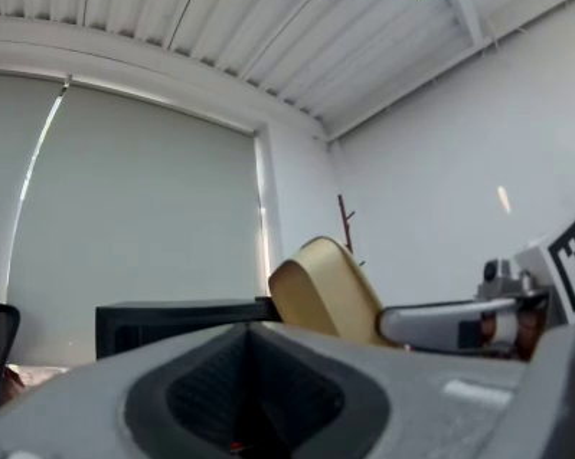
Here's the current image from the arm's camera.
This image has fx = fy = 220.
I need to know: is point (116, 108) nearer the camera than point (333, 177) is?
Yes.

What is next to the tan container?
A black boxy object is next to the tan container, on its left.

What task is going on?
Unclear; no task is evident.

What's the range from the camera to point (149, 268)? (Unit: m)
1.17

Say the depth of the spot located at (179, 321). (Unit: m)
0.36

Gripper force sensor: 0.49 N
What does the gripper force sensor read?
The gripper force sensor reads 0.49 N.

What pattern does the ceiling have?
The ceiling has long parallel ridges, like corrugated panels.

